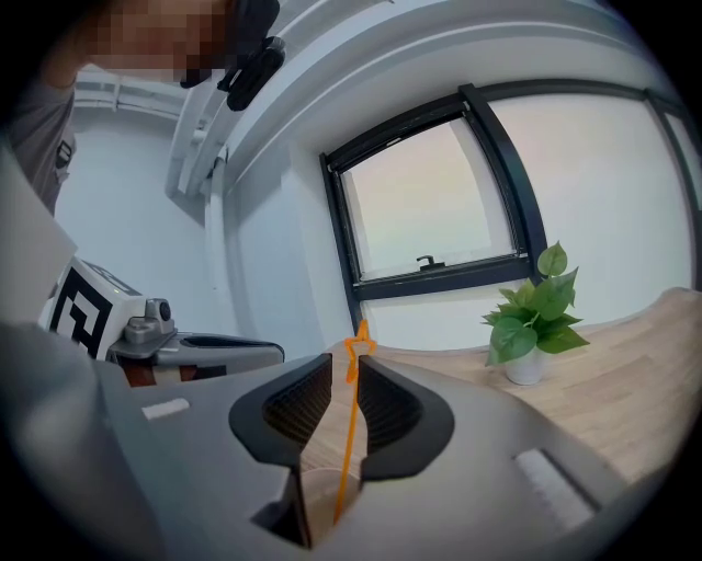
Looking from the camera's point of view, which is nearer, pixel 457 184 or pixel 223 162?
pixel 457 184

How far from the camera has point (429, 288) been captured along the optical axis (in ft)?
2.308

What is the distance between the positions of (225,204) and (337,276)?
44.07 inches

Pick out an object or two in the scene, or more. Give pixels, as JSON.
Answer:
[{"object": "cup", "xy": [319, 496]}, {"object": "stick", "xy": [351, 428]}]

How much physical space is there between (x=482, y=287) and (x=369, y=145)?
88.4 centimetres

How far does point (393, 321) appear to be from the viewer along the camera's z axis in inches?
33.25

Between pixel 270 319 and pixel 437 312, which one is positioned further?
pixel 270 319

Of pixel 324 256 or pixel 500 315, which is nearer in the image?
pixel 500 315

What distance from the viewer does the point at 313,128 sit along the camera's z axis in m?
0.658

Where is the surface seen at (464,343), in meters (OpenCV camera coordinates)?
(0.529, 0.304, 0.658)

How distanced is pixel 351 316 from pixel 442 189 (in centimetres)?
77.8

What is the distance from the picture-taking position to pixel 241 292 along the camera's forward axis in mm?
1139

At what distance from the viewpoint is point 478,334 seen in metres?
0.620

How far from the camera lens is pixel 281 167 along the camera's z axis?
735 mm

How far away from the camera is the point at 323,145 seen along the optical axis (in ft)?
2.619

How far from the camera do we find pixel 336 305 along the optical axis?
2.650ft

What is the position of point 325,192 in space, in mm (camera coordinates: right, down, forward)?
(-149, -500, 892)

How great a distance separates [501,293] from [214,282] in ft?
4.357
